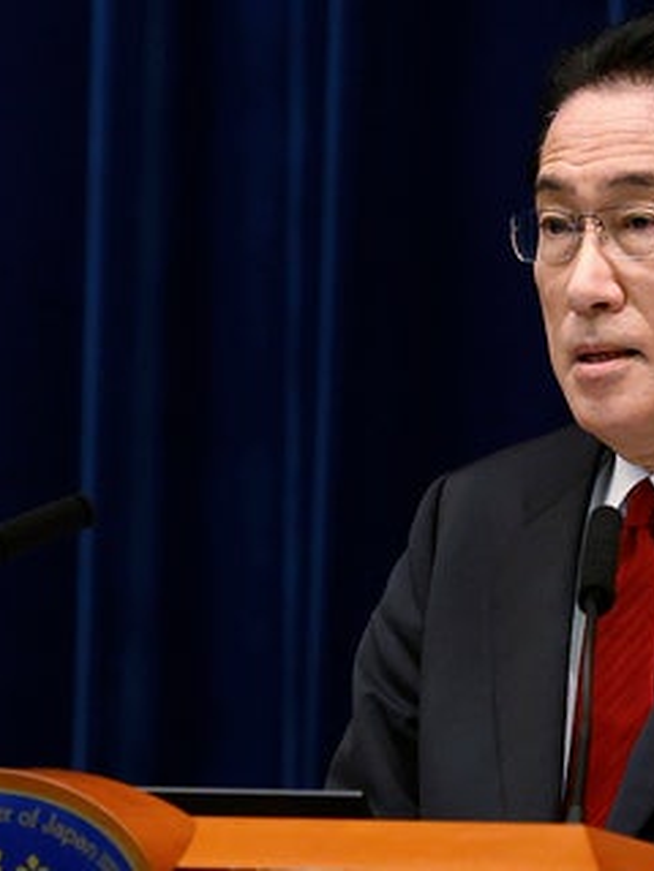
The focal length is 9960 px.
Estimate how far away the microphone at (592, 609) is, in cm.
566.7
